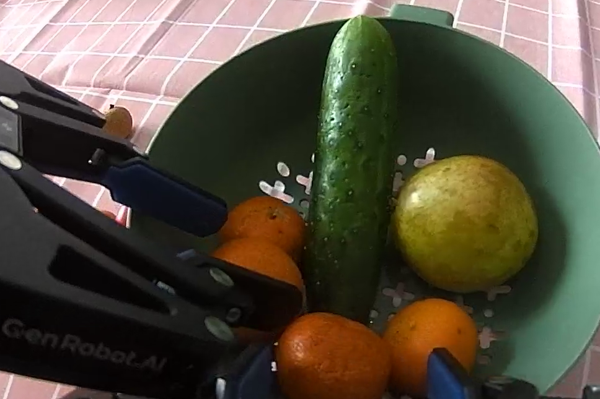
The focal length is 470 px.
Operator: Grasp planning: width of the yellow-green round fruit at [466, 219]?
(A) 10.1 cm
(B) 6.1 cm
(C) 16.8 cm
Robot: (B)
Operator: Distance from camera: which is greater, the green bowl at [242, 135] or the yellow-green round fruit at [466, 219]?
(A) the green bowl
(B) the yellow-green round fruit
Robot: (A)
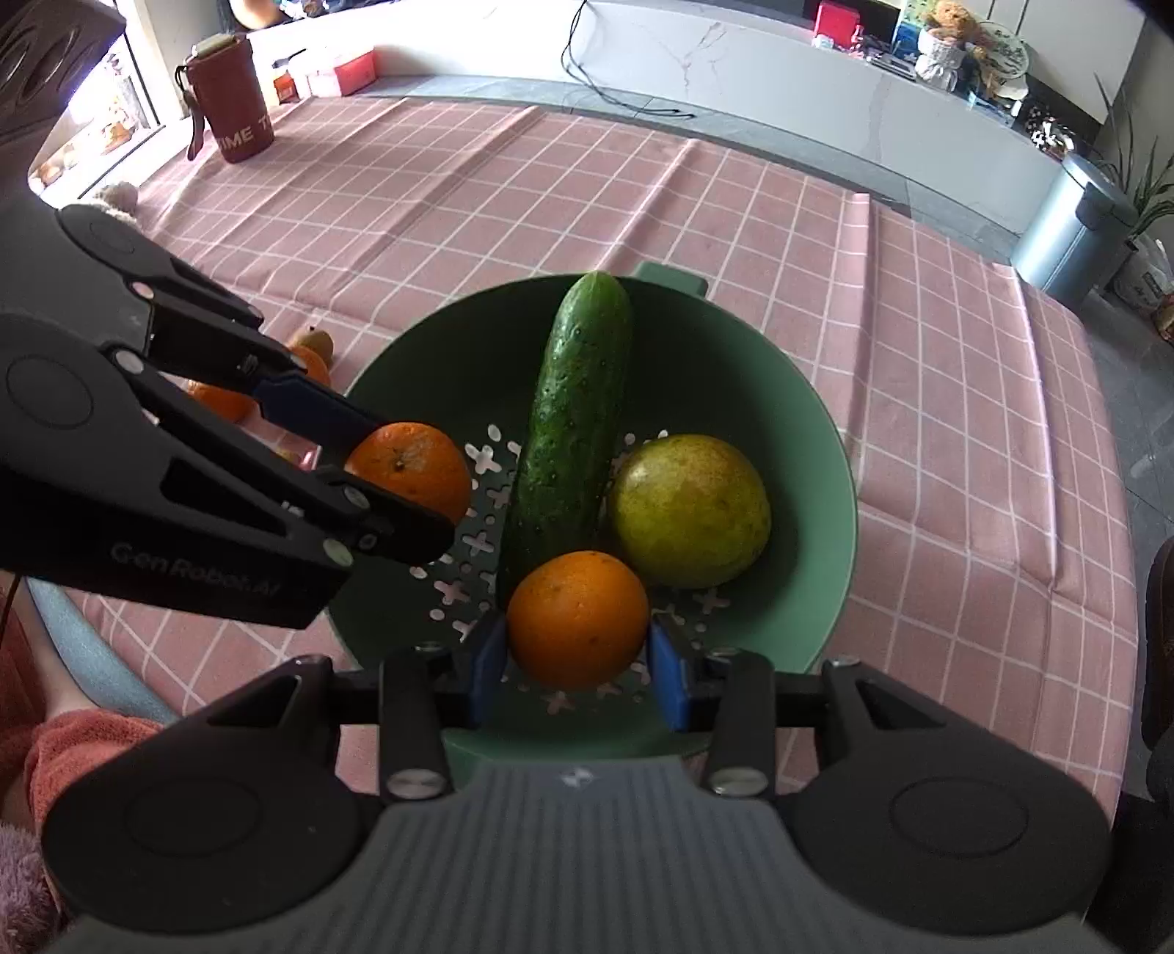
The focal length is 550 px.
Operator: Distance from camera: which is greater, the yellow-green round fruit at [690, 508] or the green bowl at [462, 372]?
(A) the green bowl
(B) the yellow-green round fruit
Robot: (A)
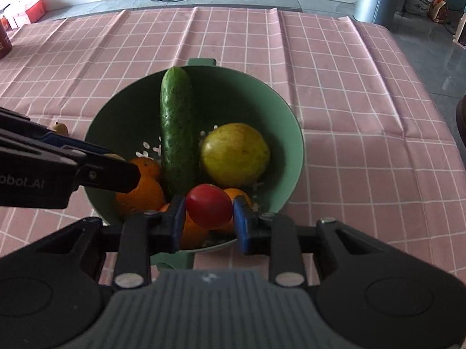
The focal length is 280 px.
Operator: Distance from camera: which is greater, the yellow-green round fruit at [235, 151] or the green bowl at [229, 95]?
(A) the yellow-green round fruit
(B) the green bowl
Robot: (B)
